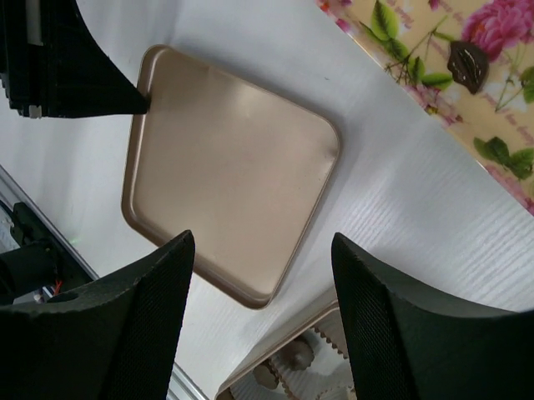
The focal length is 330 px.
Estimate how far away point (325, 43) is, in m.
0.225
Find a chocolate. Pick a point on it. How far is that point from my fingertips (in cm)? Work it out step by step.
Where the fingertips would meet: at (262, 239), depth ≈ 14.9 cm
Chocolate: at (468, 64), depth ≈ 17.9 cm
Forward = object depth - fingertip depth = 17.9 - 14.9 = 3.0 cm
Right of the fingertips ≈ 11.4 cm
Down from the fingertips ≈ -9.3 cm
Distance = sqrt(forward^2 + right^2 + down^2) = sqrt(3.0^2 + 11.4^2 + (-9.3)^2) = 15.0 cm
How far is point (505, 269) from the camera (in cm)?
20.3
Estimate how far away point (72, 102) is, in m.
0.242
